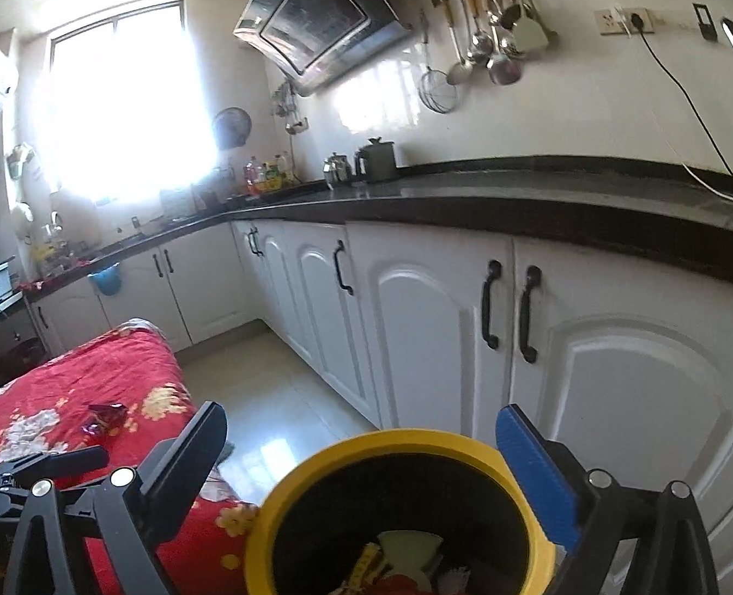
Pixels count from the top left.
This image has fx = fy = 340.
Is point (278, 89) less than 80 cm from the camera? Answer in JSON.
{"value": false}
Is point (504, 255) less than 50 cm from the camera? Answer in JSON.
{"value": true}
Is point (401, 472) less than 57 cm from the camera? Answer in JSON.
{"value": true}
Is point (434, 139) less than 50 cm from the camera? Answer in JSON.
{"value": false}
Is point (468, 265) less than 35 cm from the camera? Answer in JSON.
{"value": false}
Is point (94, 257) less than 87 cm from the camera? Answer in JSON.
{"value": false}
